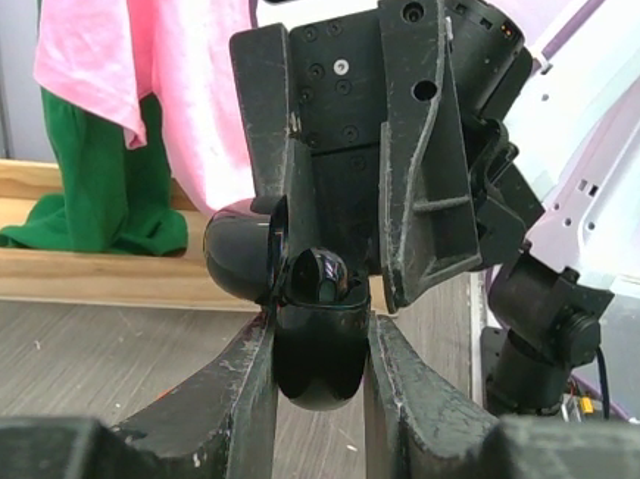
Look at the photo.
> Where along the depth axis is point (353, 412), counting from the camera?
It's roughly 19.5 inches from the lens.
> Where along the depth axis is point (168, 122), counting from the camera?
It's roughly 18.3 inches from the lens.
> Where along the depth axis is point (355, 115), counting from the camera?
It's roughly 8.8 inches from the lens.
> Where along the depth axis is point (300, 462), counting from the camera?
It's roughly 17.3 inches from the lens.
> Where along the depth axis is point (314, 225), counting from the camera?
It's roughly 8.2 inches from the lens.
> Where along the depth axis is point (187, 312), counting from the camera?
It's roughly 23.3 inches from the lens.
